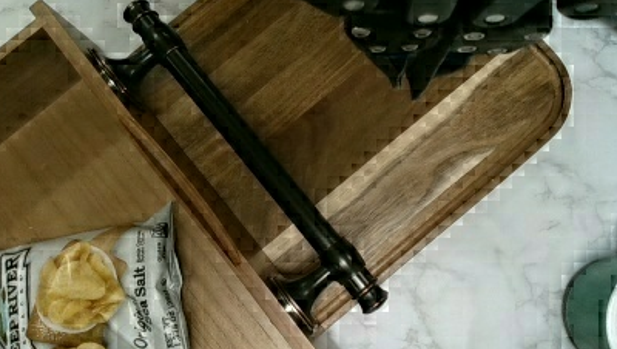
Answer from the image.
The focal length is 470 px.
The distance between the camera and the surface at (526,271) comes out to seventeen inches.
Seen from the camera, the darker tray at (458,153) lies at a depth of seventeen inches.
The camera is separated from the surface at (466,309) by seventeen inches.
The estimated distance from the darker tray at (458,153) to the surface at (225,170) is eight inches.
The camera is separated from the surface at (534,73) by seventeen inches.
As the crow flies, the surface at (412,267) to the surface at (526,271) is four inches.
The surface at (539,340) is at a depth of sixteen inches.
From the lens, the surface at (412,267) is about seventeen inches away.
